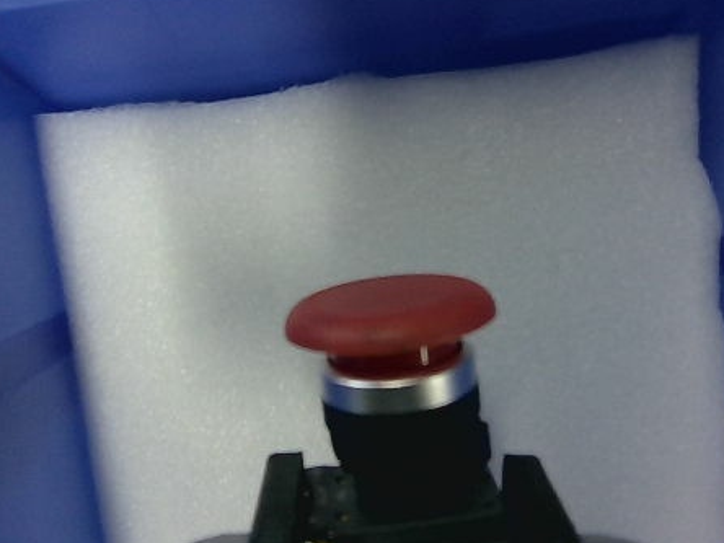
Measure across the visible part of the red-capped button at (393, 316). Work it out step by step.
True size ≈ 4.4 cm
Endpoints: (285, 326), (494, 307)
Apparent size = √((494 − 285)² + (326 − 307)²) = 210 px
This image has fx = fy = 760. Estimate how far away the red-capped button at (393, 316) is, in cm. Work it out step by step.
Depth = focal length × true size ÷ apparent size = 760 × 4.4 ÷ 210 = 15.9 cm
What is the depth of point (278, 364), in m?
0.20
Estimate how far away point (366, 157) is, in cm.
19.4
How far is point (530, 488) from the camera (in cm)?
13.0
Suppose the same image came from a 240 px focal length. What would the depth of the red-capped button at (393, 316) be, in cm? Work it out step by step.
Depth = focal length × true size ÷ apparent size = 240 × 4.4 ÷ 210 = 5.0 cm
